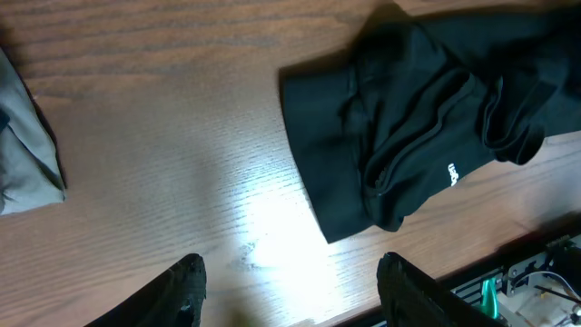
In this image, how far are the gripper's fingertips from the grey garment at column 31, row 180?
A: 0.247 m
B: 0.116 m
C: 0.055 m
D: 0.525 m
A
